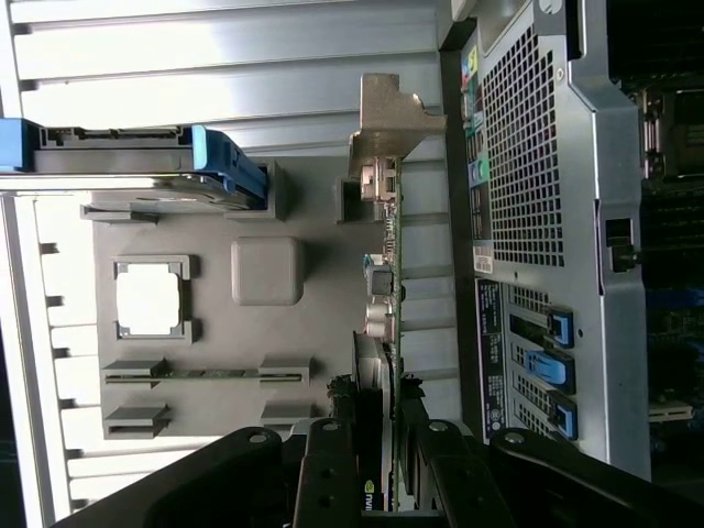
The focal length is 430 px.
Tell me the distance from the camera to the spot at (485, 105).
Answer: The spot at (485, 105) sits about 26.3 cm away.
does the spot at (163, 415) sit further than 20 cm away from the lens
True or false?
Answer: true
Let me know the depth of the spot at (23, 35).
Answer: Approximately 31.5 cm.
Out of the spot at (150, 133) and the spot at (613, 65), which one is the farther away?
Answer: It would be the spot at (613, 65).
What's the z-distance of the spot at (63, 503) from the camera?
Answer: It's roughly 33.6 cm from the lens.
